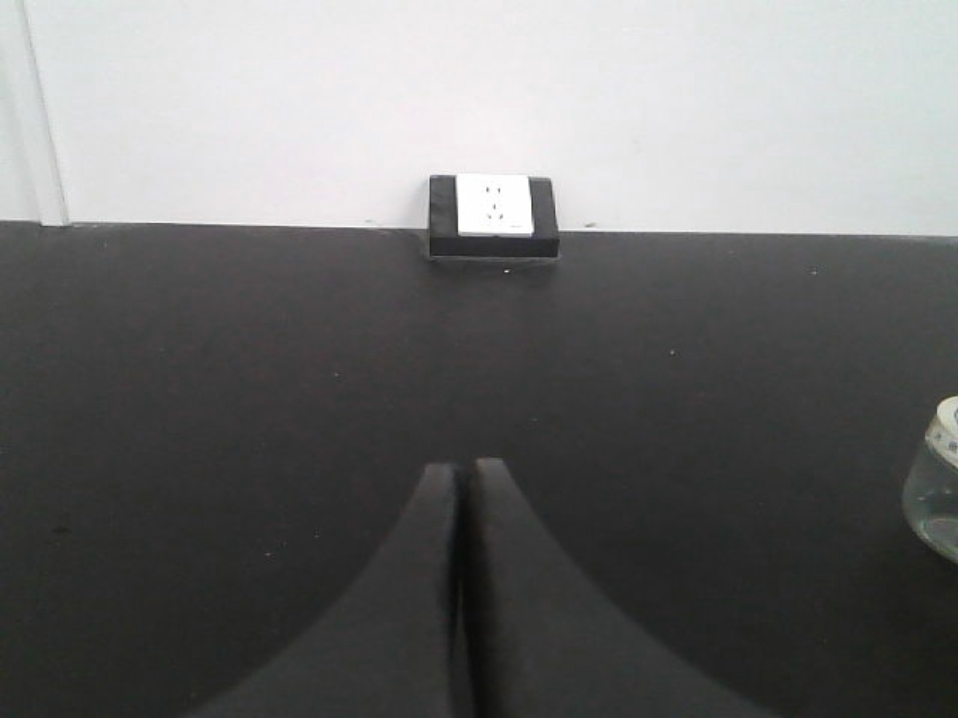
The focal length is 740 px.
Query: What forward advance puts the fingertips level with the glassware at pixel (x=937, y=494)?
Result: Still 25.5 cm.
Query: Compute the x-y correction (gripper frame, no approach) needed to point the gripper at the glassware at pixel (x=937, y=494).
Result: The gripper should go 27.7 cm right and 17.5 cm down.
